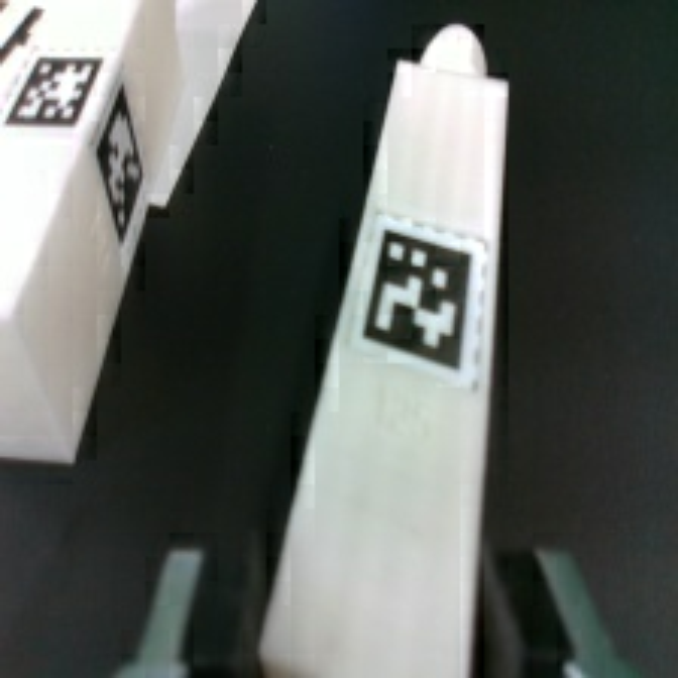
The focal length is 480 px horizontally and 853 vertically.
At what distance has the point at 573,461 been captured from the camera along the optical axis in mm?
120

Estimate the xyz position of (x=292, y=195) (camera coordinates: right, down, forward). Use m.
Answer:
(-0.018, -0.026, 0.162)

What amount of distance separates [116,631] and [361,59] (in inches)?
5.78

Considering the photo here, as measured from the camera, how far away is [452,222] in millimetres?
113

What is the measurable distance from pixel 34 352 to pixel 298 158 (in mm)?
91

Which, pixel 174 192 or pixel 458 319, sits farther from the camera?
pixel 174 192

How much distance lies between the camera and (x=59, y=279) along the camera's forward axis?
113mm

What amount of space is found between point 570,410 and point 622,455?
0.043ft

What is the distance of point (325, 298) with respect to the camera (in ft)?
0.47

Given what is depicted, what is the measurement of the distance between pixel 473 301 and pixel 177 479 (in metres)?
0.08

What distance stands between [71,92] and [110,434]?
0.180 ft

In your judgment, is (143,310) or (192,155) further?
(192,155)

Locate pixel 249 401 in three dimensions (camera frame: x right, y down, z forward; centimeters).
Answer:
(-2.5, 1.0, 12.8)

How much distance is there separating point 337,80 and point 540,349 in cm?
9.9

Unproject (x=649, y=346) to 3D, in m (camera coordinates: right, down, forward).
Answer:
(0.086, 0.002, 0.134)

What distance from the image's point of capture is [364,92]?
0.19 meters

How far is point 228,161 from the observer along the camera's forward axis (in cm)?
17.0

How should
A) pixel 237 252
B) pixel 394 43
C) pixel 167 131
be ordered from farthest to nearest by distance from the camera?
pixel 394 43
pixel 167 131
pixel 237 252

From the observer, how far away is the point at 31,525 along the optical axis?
4.52 inches

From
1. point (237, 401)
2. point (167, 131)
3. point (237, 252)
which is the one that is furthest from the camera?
point (167, 131)

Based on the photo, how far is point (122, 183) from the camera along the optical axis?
5.61 inches

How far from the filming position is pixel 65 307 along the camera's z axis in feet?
0.38

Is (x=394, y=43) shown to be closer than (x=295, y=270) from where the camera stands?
No
